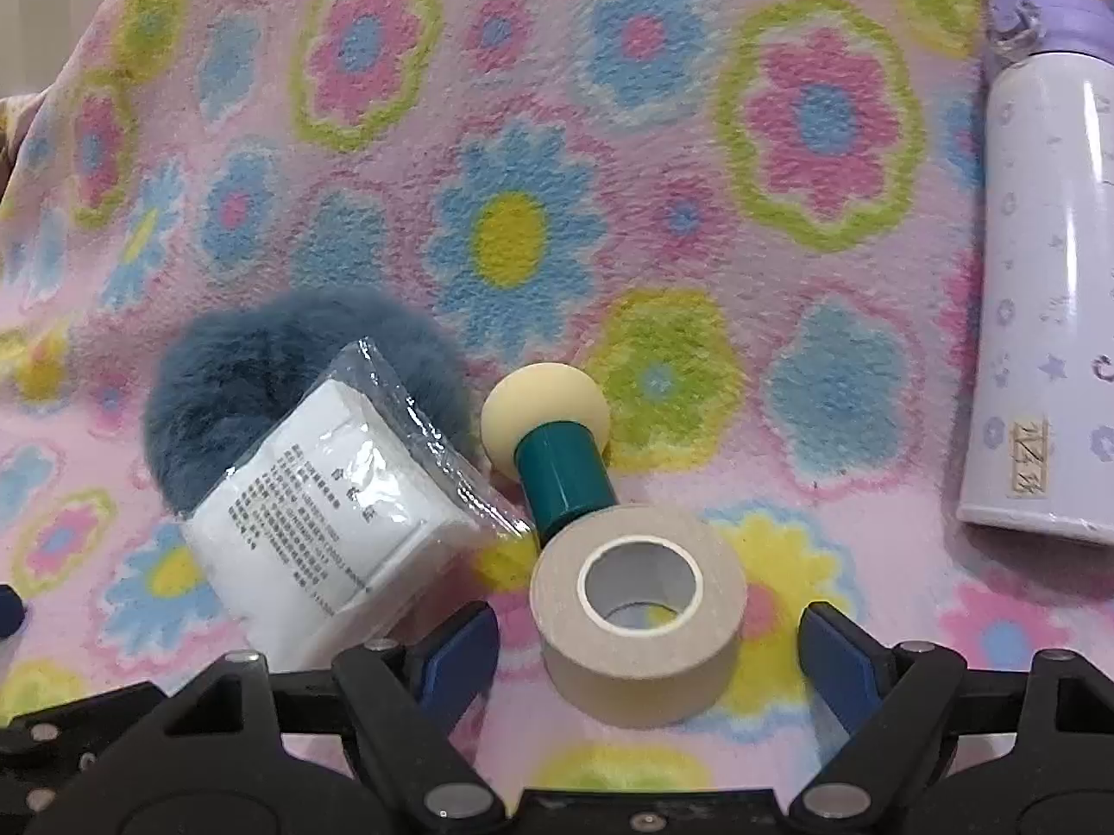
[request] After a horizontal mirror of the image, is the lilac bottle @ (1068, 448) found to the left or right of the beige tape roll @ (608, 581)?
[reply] left
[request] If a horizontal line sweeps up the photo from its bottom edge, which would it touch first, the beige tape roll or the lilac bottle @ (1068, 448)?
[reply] the beige tape roll
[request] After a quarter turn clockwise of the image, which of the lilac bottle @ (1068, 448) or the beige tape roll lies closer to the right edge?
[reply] the lilac bottle
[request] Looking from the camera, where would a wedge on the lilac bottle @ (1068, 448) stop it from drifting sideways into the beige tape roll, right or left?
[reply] left
